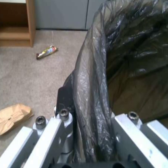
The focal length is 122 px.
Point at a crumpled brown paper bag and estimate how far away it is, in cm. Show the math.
Pixel: (8, 119)
Edges: (0, 110), (11, 128)
Size in pixels = √((11 − 0)² + (128 − 110)²) = 21 px
Physical size ≈ 9.2 cm
Depth = focal length × physical size ÷ size in pixels = 122 × 9.2 ÷ 21 = 53.4 cm
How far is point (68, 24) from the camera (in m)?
1.27
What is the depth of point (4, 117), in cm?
52.8
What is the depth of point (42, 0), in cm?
112.4
